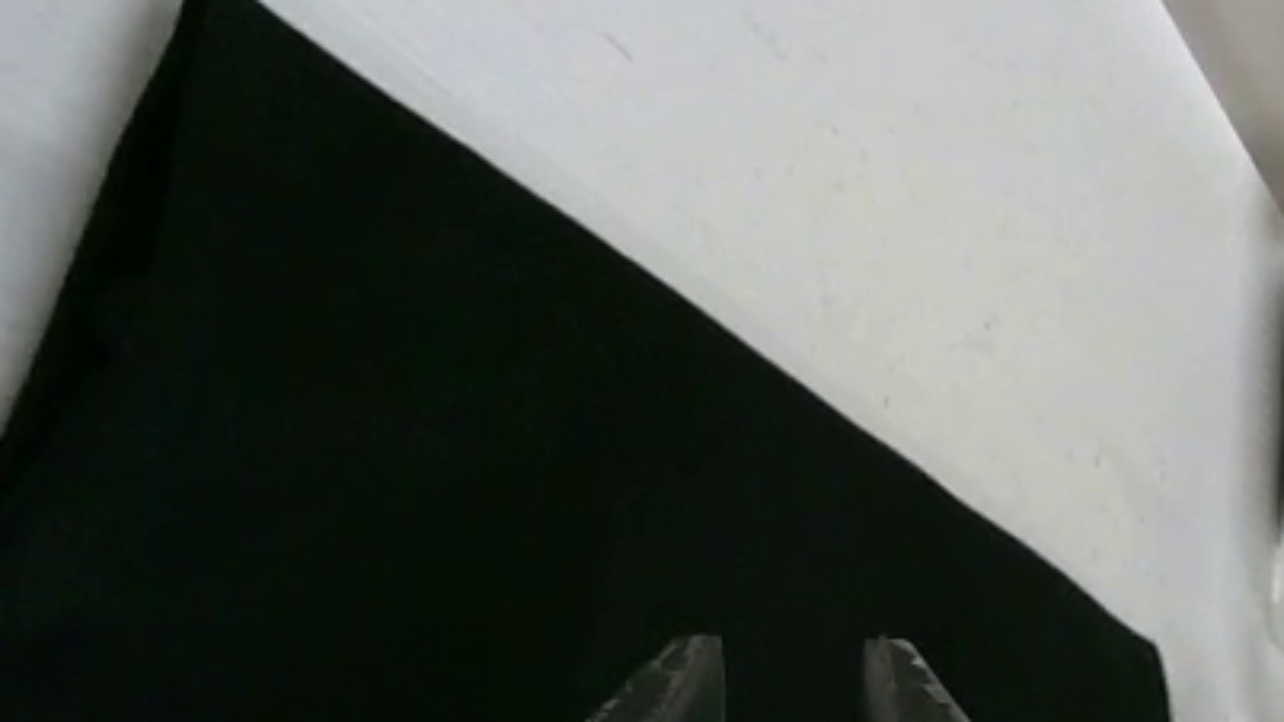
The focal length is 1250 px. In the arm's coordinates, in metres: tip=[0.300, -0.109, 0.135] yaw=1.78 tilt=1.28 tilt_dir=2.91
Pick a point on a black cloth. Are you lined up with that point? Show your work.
Black cloth: at (372, 471)
Where the gripper would land if lowered vertically: (232, 691)
Error right in the image ≈ 0.023 m
Error up in the image ≈ 0.043 m
Image right, in the arm's axes = (cos(yaw), sin(yaw)) = (cos(1.78), sin(1.78)) = (-0.208, 0.978)
Image up, in the arm's axes = (-sin(yaw), cos(yaw)) = (-0.978, -0.208)
Move = error right * image right + error up * image up = 0.023 * (-0.208, 0.978) + 0.043 * (-0.978, -0.208) = (-0.047, 0.014) m
New position = tip + move = (0.300, -0.109) + (-0.047, 0.014) = (0.253, -0.095) m
Length of the move = sqrt((-0.047)^2 + 0.014^2) = 0.049 m
Lined up (within 0.02 m)? 0.049 >= 0.02, so no
